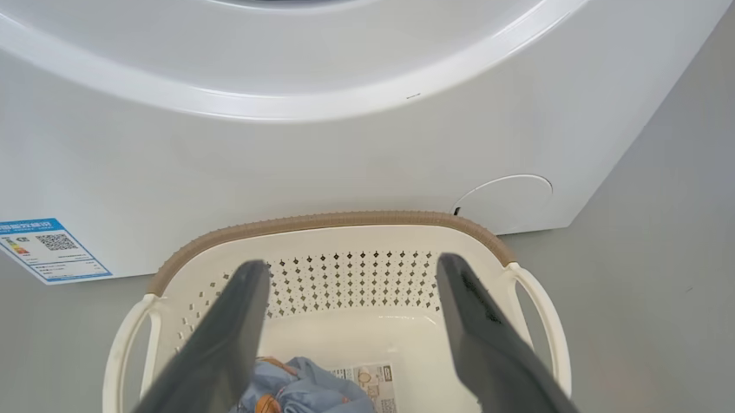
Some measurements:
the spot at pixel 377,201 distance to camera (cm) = 39.0
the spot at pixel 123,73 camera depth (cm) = 25.1
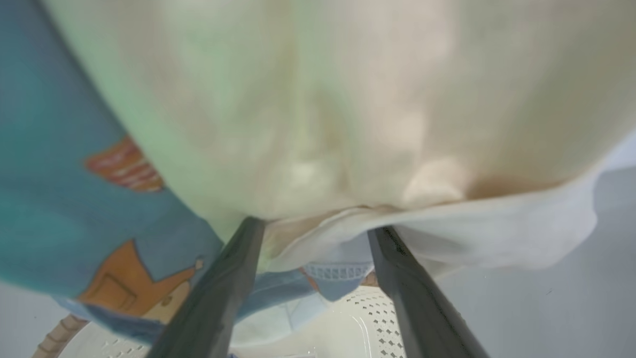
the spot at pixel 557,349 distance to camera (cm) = 33.1
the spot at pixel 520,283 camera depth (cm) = 35.0
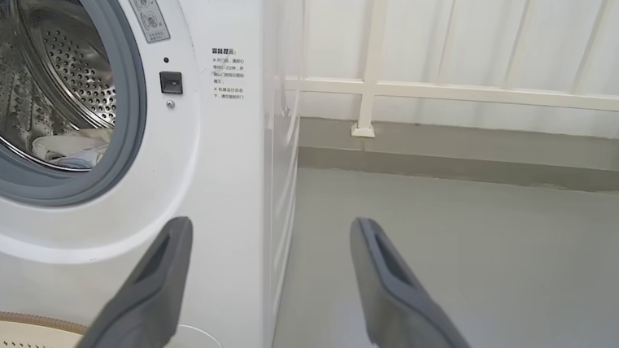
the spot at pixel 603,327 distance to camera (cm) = 71.8
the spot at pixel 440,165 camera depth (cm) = 111.1
